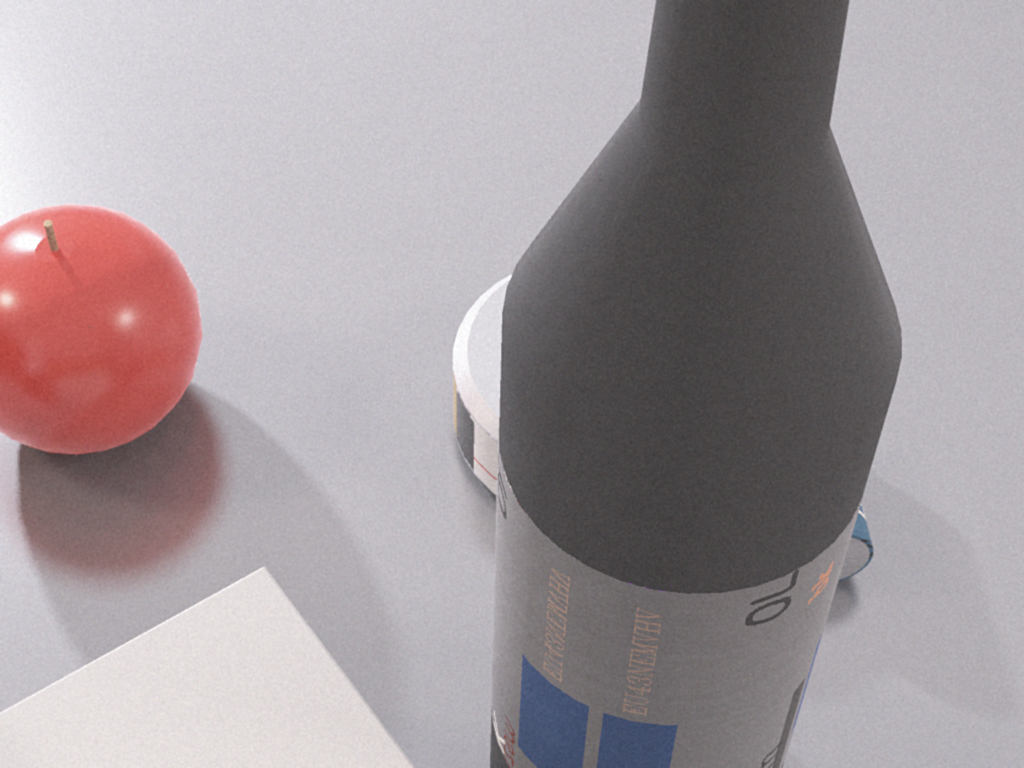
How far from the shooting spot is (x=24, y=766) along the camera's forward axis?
0.411m

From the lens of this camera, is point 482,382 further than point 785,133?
Yes

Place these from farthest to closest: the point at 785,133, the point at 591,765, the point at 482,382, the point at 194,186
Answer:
the point at 194,186
the point at 482,382
the point at 591,765
the point at 785,133

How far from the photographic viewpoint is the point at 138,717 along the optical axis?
1.376 feet

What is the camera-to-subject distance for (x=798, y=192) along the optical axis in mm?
294

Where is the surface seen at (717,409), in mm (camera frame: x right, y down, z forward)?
(36, 4, 309)

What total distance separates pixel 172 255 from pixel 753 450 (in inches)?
10.46

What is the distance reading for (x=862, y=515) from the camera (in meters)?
0.515

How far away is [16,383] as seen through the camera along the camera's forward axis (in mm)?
503

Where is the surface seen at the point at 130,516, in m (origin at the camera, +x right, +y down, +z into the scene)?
(-0.114, 0.040, 0.535)

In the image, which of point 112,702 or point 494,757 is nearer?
point 112,702

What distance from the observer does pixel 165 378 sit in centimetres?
51.9

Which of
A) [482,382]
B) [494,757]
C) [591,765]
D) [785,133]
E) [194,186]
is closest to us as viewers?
[785,133]

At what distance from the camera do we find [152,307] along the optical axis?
51.2cm

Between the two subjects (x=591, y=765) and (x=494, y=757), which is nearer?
(x=591, y=765)

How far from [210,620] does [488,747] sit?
9.5 cm

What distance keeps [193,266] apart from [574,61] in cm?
16.9

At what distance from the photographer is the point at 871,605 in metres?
0.520

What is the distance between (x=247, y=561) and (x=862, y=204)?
252 millimetres

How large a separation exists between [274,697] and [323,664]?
0.014m

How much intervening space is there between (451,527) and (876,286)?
0.236m

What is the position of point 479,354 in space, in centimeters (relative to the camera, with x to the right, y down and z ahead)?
(-1.0, -0.9, 53.2)

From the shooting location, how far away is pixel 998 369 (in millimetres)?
579
